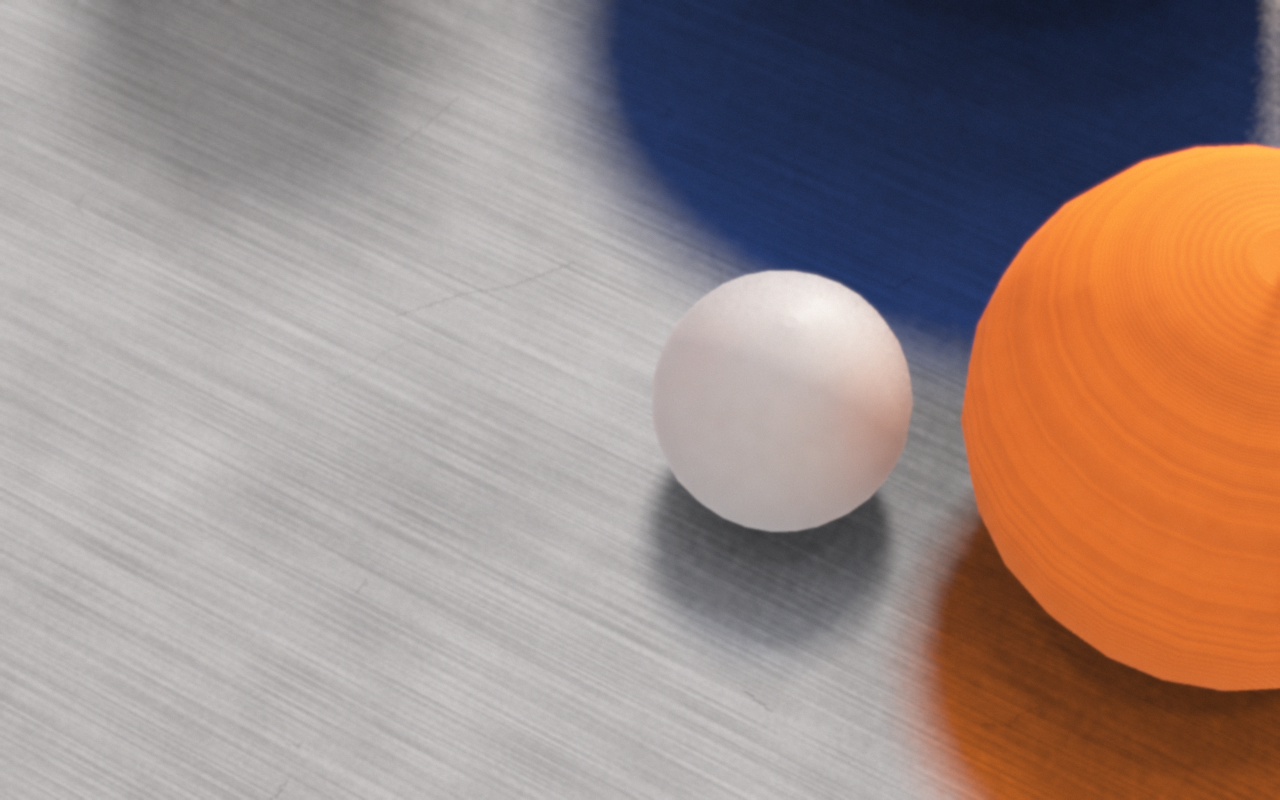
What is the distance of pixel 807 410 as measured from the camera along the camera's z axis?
0.375 meters

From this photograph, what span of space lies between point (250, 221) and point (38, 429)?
5.3cm

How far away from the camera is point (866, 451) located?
0.380 m

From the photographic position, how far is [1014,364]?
0.358m

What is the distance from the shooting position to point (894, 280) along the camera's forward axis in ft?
1.424

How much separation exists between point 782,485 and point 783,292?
29 millimetres

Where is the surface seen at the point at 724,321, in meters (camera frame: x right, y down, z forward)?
(0.012, -0.012, 0.381)

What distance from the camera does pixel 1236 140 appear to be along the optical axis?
0.454 meters

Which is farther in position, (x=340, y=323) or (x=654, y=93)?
(x=654, y=93)

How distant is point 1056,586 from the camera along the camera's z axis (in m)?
0.360

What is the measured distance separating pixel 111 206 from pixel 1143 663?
0.628 ft

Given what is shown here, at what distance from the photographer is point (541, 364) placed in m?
0.422

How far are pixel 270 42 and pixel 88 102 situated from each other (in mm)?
34

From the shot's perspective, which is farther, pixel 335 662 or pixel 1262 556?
pixel 335 662

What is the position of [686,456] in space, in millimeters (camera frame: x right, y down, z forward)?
(7, 8, 384)

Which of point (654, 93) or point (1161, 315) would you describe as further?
point (654, 93)

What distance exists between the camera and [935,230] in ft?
1.446
